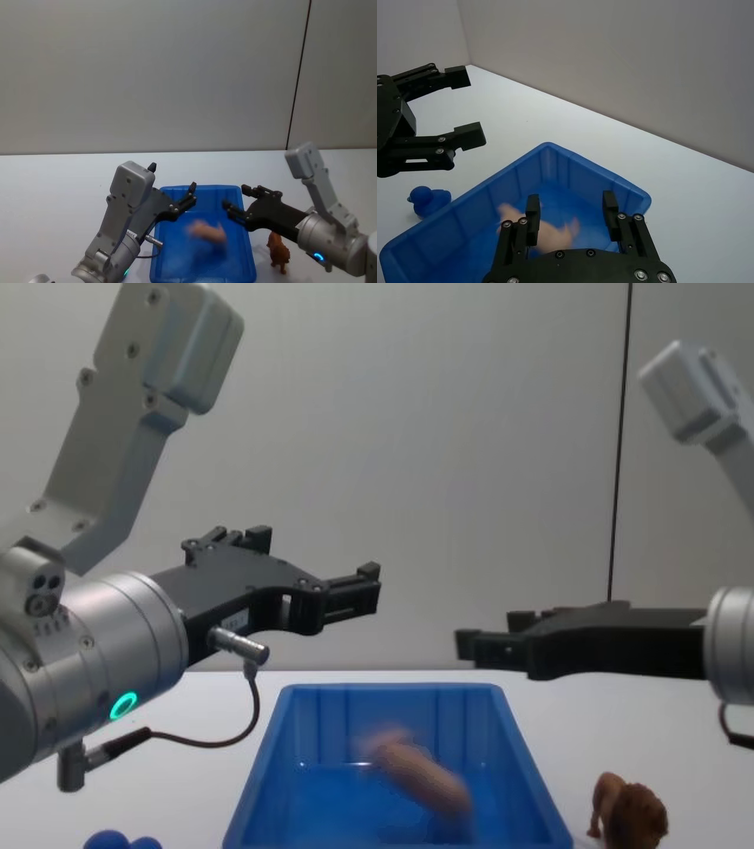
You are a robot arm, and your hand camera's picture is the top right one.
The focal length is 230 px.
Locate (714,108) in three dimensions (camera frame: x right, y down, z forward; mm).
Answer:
(274, -62, 426)

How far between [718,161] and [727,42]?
0.679 ft

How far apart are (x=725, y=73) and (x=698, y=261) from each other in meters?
0.300

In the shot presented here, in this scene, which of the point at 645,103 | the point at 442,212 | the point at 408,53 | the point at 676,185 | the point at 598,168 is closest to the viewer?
the point at 442,212

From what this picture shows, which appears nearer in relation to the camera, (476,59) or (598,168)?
(598,168)

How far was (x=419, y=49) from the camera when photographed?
65.1cm

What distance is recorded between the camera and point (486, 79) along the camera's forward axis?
0.682 metres

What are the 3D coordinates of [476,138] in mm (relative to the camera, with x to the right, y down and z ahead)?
(-63, -2, 161)

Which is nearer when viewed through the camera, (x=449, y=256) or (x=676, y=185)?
(x=449, y=256)

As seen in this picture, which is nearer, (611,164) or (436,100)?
(611,164)

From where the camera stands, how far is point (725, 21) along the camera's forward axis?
0.351 metres

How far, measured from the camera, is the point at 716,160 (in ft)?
1.410

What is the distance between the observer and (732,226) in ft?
1.056

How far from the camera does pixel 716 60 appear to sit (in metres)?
0.384

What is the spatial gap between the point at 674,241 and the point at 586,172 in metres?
0.145

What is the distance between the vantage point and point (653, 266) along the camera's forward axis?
0.335ft

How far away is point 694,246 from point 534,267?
276 millimetres

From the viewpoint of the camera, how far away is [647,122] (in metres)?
0.522

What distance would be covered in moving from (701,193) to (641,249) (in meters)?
0.298

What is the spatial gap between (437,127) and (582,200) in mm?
368

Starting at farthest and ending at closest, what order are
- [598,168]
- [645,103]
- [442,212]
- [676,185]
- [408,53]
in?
[408,53], [645,103], [676,185], [598,168], [442,212]

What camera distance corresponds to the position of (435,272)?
0.857ft

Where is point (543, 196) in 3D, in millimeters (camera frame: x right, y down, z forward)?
(-34, 83, 352)
